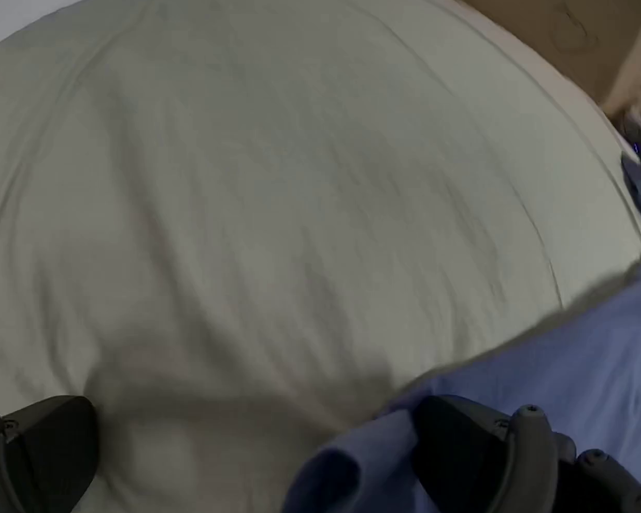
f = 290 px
**Question:** Looking at this photo, what's the depth of point (474,141) in cm? Just the number.
**Answer:** 16.6

**Question:** Point (443,174) vs point (108,418): is the first one nearer the camera? Yes or no?
**Answer:** No.

**Question:** How far would I have to move to get from point (108,418) to point (419,381) in a straight line in cm? Just the number.
**Answer:** 10.7

**Question:** Is distance camera to point (419,381) smaller than 20cm? Yes or no?
**Answer:** Yes.

**Question:** camera to point (253,392) distance pls
(Unit: cm) Just the number.
**Answer:** 8.3

**Question:** distance point (474,141) and point (402,212)
(Unit: cm) Just the number.
**Answer:** 9.2

**Question:** Report the point-to-point distance between point (253,392) and point (305,250). (Unit: cm) Just the number.
**Answer:** 5.3

**Question:** How much distance separates the camera from point (305,250) in cm? Just the number.
**Answer:** 10.9

